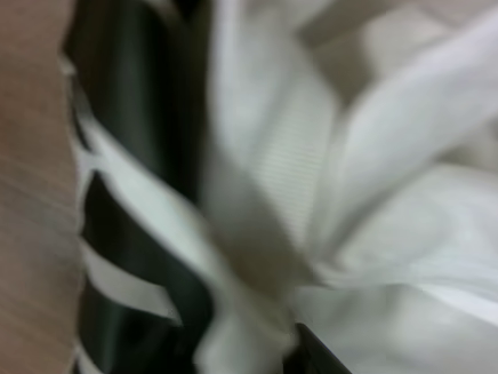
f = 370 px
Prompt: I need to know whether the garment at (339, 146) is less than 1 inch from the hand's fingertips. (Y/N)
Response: N

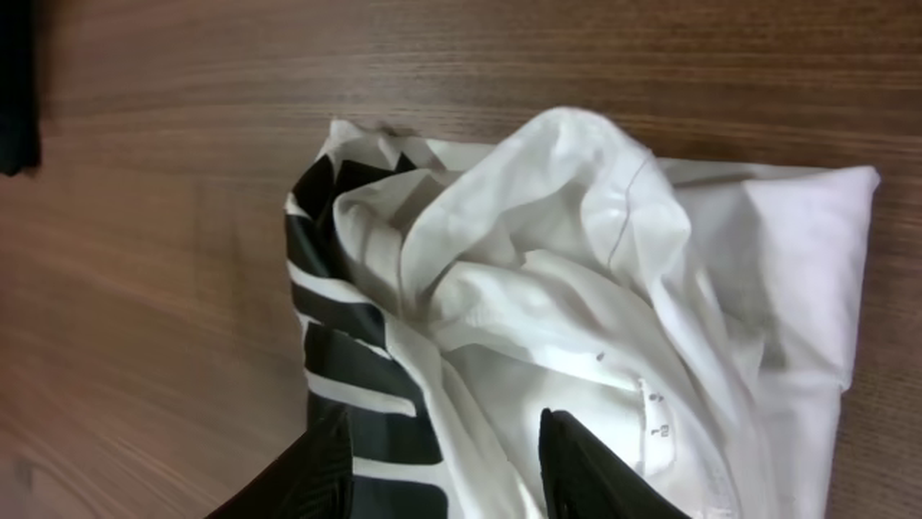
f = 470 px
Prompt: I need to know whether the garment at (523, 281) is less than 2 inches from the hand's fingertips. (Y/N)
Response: N

